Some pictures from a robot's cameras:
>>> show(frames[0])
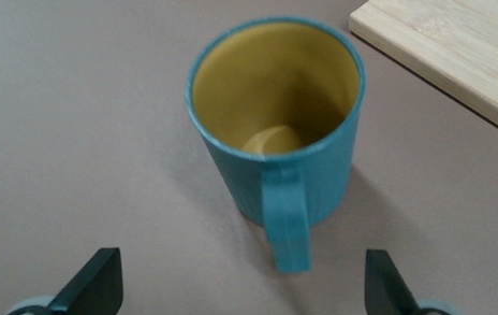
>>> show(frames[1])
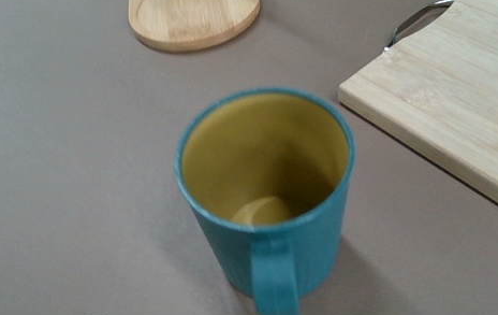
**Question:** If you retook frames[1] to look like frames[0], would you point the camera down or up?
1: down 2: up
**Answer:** 1

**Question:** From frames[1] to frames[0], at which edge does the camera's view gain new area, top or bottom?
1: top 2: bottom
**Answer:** 2

